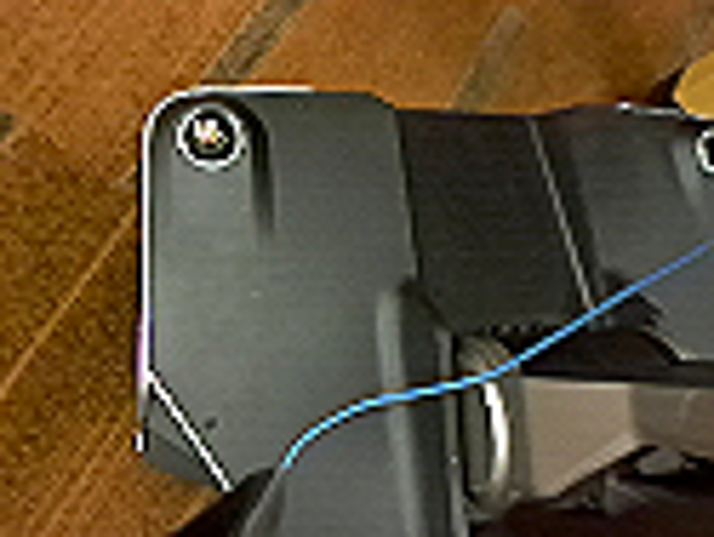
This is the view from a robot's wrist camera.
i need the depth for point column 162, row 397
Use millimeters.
Looks like 394 mm.
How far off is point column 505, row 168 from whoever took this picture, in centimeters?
Approximately 54.4 cm.
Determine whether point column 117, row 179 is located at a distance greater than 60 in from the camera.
nope
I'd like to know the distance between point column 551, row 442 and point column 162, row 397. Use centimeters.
approx 28.0 cm
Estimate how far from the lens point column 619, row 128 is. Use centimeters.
Roughly 55.6 cm from the viewpoint.
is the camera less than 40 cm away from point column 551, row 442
yep
